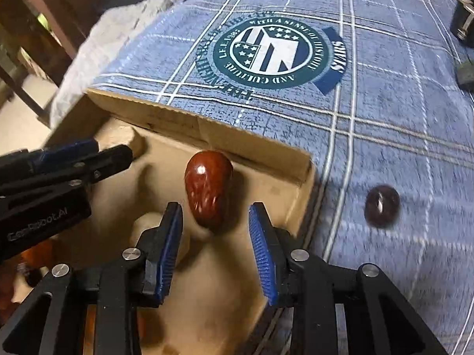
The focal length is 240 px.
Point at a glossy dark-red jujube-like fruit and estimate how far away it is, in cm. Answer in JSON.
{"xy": [209, 193], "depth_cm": 13.2}
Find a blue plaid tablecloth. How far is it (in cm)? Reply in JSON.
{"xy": [391, 104], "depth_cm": 15.6}
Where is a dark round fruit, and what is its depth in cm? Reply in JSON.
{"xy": [382, 201], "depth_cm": 11.1}
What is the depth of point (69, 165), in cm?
12.6
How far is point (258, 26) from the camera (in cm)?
24.2
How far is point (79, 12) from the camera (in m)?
0.959
